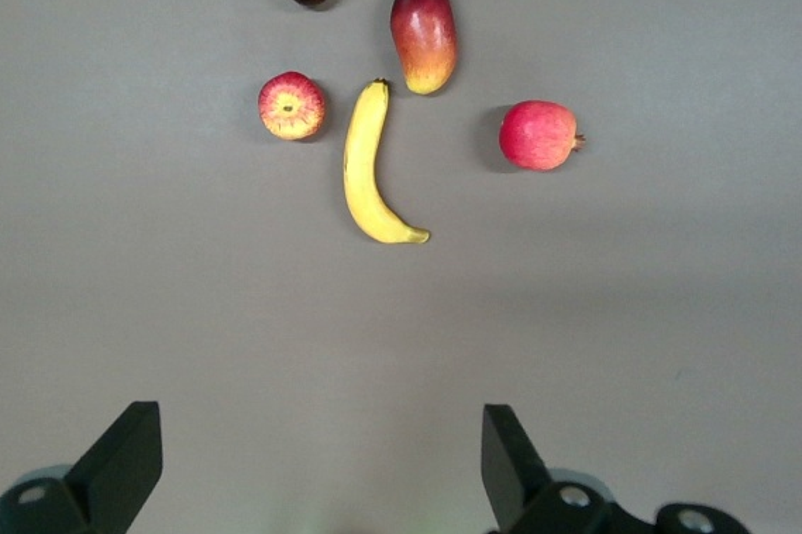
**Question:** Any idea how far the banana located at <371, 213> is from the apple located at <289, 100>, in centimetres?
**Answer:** 15

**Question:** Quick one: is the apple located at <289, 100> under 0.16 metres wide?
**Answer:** Yes.

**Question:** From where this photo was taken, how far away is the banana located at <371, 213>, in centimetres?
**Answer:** 62

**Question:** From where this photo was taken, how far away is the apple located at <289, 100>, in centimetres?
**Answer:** 58

